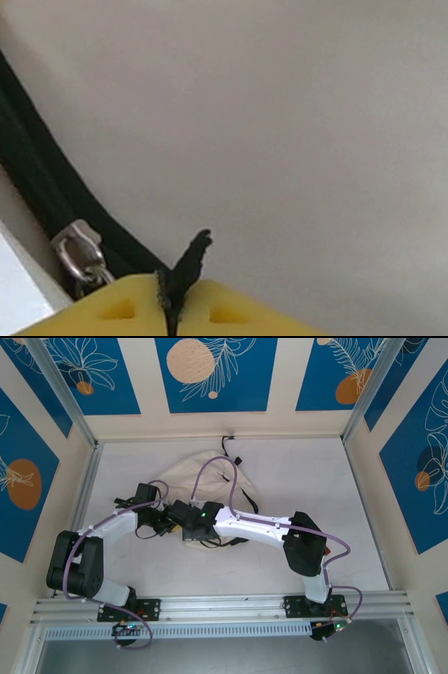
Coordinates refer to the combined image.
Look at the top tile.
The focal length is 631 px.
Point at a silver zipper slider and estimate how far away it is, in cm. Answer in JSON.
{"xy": [80, 253], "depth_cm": 17.5}
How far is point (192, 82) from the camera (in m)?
0.16
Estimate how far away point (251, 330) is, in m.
0.07
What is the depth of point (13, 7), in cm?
17.1
